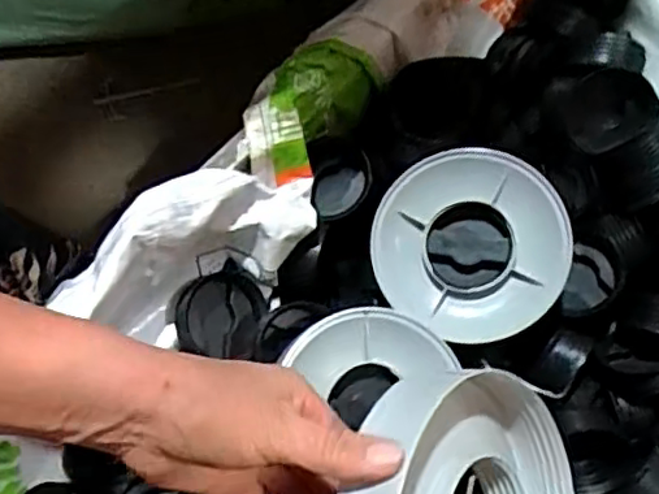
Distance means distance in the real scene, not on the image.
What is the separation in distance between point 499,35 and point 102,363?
1.786ft

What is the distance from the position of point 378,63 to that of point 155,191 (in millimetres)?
235

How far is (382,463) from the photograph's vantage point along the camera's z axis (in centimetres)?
31.8

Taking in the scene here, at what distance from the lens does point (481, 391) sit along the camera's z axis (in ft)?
1.365

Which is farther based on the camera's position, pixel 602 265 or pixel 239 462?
pixel 602 265

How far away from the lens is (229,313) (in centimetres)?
64.7

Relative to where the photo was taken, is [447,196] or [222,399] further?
[447,196]

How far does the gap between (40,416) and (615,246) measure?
539mm

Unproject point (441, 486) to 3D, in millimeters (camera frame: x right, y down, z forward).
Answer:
(55, 118, 371)

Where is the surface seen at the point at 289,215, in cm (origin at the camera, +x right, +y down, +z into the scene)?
(-3.2, -2.5, 59.9)

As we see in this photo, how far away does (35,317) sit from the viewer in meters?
0.318

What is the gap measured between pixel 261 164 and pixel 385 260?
127 mm

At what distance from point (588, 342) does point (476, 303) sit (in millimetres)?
112

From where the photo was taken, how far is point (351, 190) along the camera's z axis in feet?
2.205

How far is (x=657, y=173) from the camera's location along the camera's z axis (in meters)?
0.638

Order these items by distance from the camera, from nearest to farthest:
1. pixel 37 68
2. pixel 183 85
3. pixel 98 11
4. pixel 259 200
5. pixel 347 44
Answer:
pixel 259 200 → pixel 347 44 → pixel 98 11 → pixel 37 68 → pixel 183 85

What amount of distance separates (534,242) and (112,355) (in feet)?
1.274

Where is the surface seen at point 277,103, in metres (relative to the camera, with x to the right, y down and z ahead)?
(-0.042, -0.116, 0.608)

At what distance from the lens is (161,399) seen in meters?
0.320

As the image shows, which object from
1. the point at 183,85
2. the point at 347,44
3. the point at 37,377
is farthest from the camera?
the point at 183,85

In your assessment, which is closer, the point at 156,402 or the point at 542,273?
the point at 156,402

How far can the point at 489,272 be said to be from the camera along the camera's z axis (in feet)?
2.032

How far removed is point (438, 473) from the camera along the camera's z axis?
0.368 m
